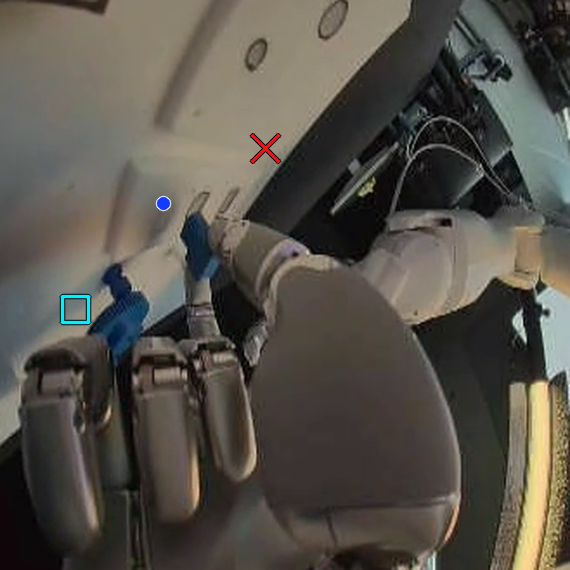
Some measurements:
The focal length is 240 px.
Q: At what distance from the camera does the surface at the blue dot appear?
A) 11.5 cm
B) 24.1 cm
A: A) 11.5 cm
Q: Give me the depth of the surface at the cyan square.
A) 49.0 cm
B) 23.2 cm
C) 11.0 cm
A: C) 11.0 cm
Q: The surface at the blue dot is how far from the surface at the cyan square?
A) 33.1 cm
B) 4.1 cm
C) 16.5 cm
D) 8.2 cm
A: D) 8.2 cm
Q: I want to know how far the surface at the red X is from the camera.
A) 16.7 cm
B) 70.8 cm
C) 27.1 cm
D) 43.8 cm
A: A) 16.7 cm
